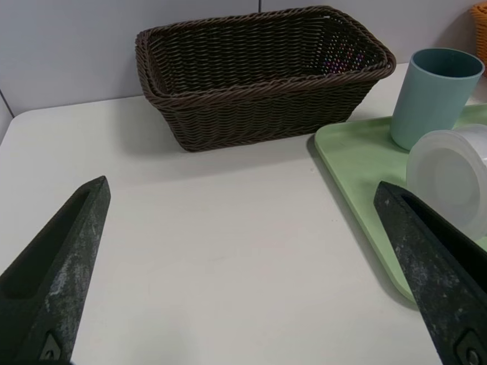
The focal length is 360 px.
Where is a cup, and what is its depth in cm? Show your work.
Pixel: (439, 77)
Edges: (403, 82), (460, 113)
Apparent size = sqrt((460 - 403)^2 + (113 - 82)^2) = 65 px
True size ≈ 7.0 cm
Depth = focal length * true size / apparent size = 360 * 7.0 / 65 = 38.8 cm
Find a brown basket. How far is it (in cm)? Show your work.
Pixel: (296, 84)
Edges: (144, 93), (393, 57)
Apparent size = sqrt((393 - 144)^2 + (93 - 57)^2) = 252 px
True size ≈ 29.1 cm
Depth = focal length * true size / apparent size = 360 * 29.1 / 252 = 41.6 cm
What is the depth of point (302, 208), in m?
0.391
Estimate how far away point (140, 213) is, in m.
0.401
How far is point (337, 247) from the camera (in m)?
0.353
